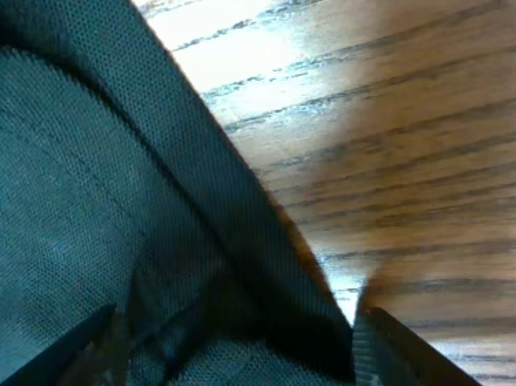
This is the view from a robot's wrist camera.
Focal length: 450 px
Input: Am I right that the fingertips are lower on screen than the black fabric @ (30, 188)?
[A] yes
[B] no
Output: A
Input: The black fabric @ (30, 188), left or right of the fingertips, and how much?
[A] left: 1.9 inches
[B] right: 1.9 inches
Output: A
